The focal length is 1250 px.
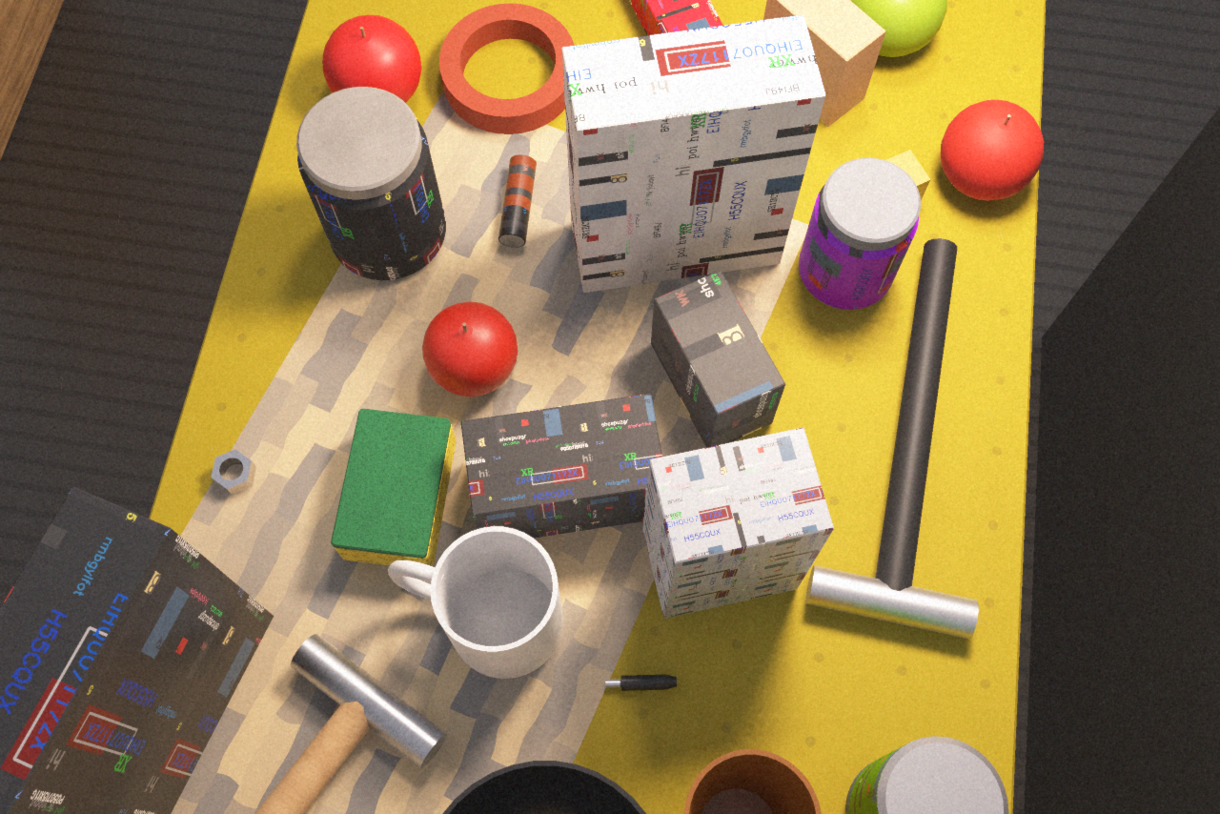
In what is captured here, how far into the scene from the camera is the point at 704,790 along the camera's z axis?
0.76 metres

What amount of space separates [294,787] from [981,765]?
0.42 m

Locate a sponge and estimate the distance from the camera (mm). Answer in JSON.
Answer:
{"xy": [395, 488], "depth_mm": 842}

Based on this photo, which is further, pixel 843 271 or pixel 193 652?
pixel 843 271

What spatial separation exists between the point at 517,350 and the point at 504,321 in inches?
0.90

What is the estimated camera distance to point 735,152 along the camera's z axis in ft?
2.60

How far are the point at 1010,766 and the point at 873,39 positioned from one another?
521 millimetres

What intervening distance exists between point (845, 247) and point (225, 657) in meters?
0.49

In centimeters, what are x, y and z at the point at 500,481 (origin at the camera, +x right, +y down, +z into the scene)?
(-7.0, 4.8, 80.8)

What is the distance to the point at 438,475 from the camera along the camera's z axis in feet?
2.77

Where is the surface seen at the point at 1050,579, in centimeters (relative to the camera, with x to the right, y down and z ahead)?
(58.2, 22.8, 165.2)

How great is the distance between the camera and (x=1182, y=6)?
6.857 ft

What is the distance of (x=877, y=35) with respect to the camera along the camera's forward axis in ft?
3.03

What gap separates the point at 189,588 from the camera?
699 mm

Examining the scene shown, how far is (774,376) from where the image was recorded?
83.4 centimetres

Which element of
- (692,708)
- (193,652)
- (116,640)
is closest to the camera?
(116,640)

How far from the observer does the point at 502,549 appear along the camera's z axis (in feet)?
2.66

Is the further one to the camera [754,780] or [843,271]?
[843,271]
